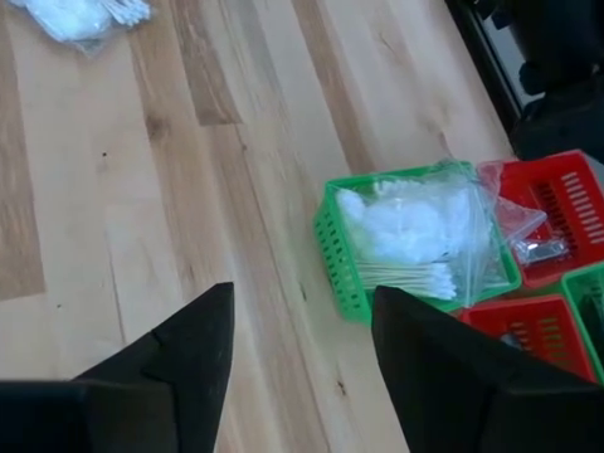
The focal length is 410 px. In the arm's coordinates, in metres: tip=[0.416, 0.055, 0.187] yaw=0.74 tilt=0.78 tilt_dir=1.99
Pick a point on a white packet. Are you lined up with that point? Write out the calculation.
White packet: pixel (77, 19)
Going straight down, the gripper lands at: (193, 353)
Error right in the picture ≈ -0.115 m
Error up in the picture ≈ 0.252 m
Picture right, in the arm's axes = (cos(yaw), sin(yaw)) = (cos(0.74), sin(0.74)) = (0.738, 0.674)
Picture up, in the arm's axes = (-sin(yaw), cos(yaw)) = (-0.674, 0.738)
Move = error right × picture right + error up × picture up = -0.115 × (0.738, 0.674) + 0.252 × (-0.674, 0.738) = (-0.255, 0.108) m
Target = tip + move = (0.416, 0.055) + (-0.255, 0.108) = (0.161, 0.163) m
Distance to move = √((-0.255)² + 0.108²) = 0.277 m
Lined up (within 0.02 m)? 0.277 ≥ 0.02, so no
